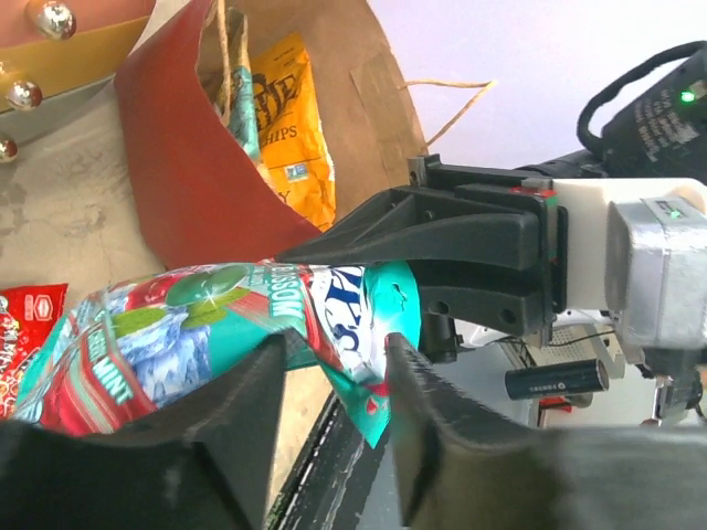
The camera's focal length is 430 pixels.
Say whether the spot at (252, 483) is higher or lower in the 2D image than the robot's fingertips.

lower

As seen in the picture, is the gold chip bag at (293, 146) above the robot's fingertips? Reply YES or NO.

YES

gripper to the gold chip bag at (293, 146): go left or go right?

left

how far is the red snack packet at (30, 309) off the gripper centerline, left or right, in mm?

251 millimeters to the left

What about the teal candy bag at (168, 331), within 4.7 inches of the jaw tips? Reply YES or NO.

YES

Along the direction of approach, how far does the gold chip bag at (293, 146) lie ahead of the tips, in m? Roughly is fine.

0.34 meters

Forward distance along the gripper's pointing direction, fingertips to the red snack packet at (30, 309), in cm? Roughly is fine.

12 centimeters

